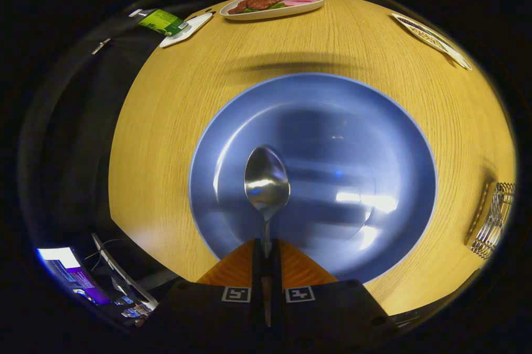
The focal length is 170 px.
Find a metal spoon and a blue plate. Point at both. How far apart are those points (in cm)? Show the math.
Metal spoon: at (265, 176), depth: about 14.4 cm
Blue plate: at (344, 136), depth: about 12.6 cm
Difference across the image: about 7.4 cm
Depth difference = 14.4 - 12.6 = 1.8 cm
Distance = sqrt(difference across the image^2 + depth difference^2) = sqrt(7.4^2 + 1.8^2) = 7.6 cm
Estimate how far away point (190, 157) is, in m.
0.19
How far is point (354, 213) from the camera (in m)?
0.12
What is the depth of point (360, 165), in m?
0.12
